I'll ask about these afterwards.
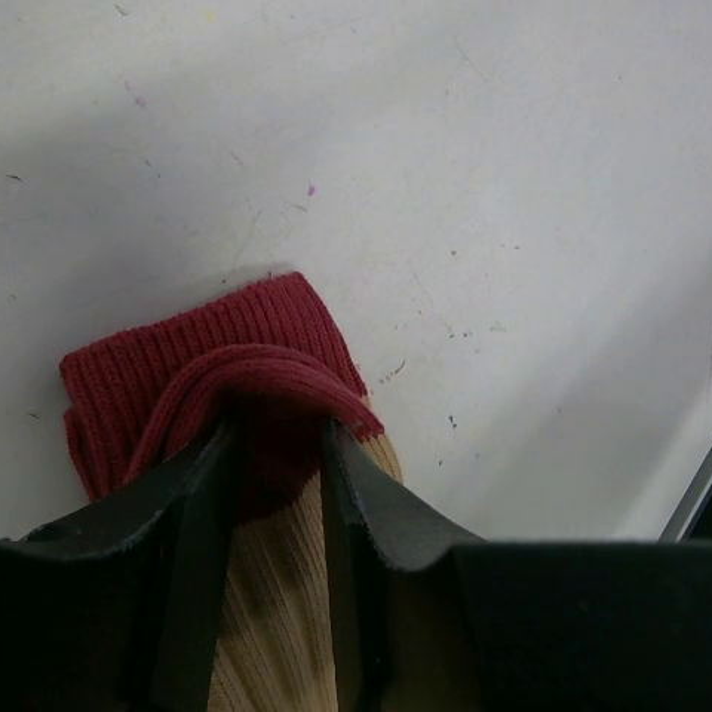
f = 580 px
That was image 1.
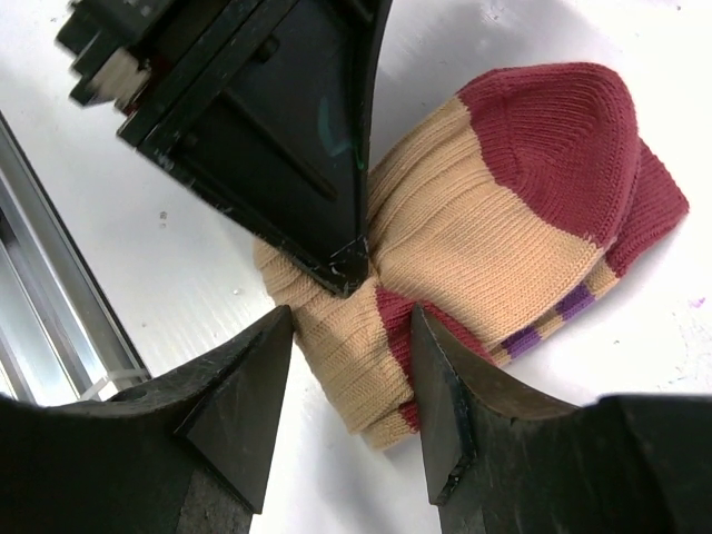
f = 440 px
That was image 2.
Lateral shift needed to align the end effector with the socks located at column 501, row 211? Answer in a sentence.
The left/right gap between the gripper fingers and the socks located at column 501, row 211 measures 1.9 inches to the right.
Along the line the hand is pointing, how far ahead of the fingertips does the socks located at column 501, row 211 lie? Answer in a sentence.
In the gripper's forward direction, the gap from the tips to the socks located at column 501, row 211 measures 0.8 inches.
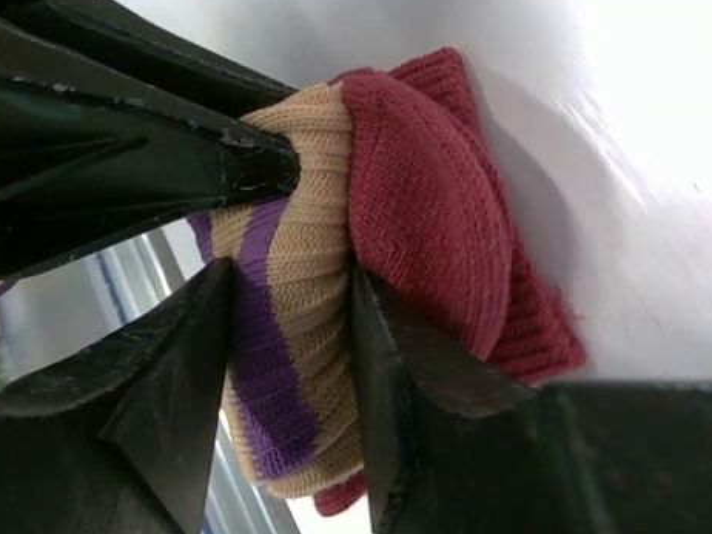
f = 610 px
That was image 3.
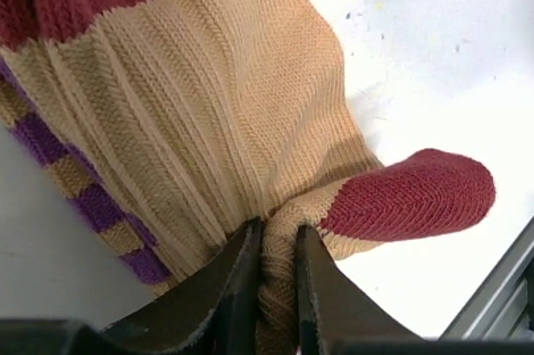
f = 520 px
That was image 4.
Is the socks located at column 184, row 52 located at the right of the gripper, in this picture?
nope
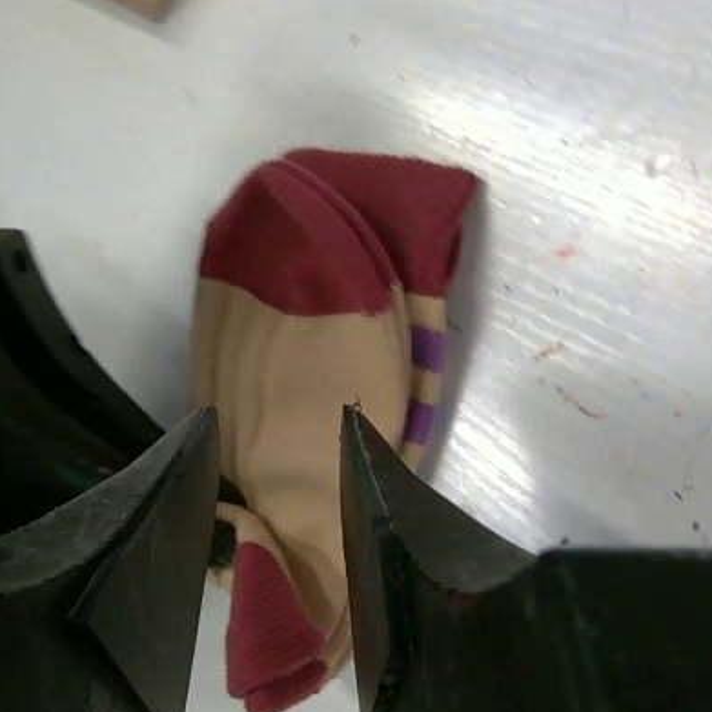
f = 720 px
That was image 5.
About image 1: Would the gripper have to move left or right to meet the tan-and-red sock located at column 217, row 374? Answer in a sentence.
For alignment with the tan-and-red sock located at column 217, row 374, the direction of travel is left.
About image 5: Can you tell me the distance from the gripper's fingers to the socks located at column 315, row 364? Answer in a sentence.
The socks located at column 315, row 364 lies roughly 2.9 inches from the fingertips.
